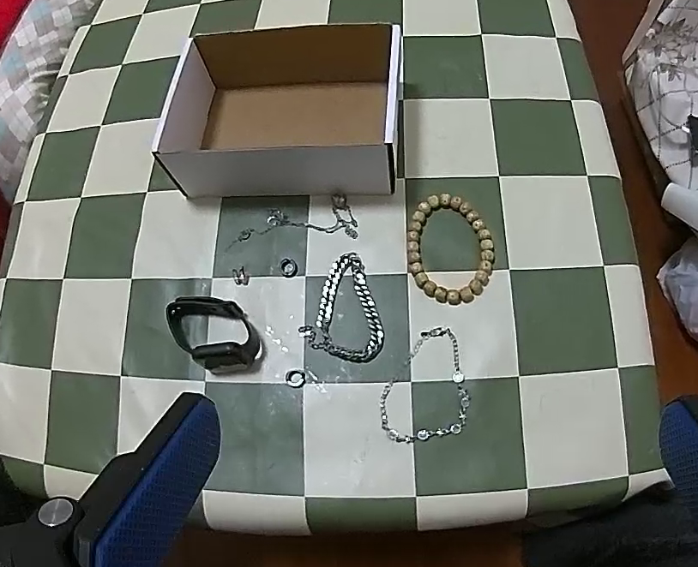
- Check which of point (520, 564) and point (72, 509) is farther from the camera.
- Point (520, 564)
- Is it point (526, 299) or point (430, 55) that's farther from the camera?
- Point (430, 55)
- From where the camera sits, does point (109, 93) lie nearer than point (116, 275)? True or false?
- False
- What's the z-distance of point (428, 74) from the camera? Answer in mm.
- 447 millimeters
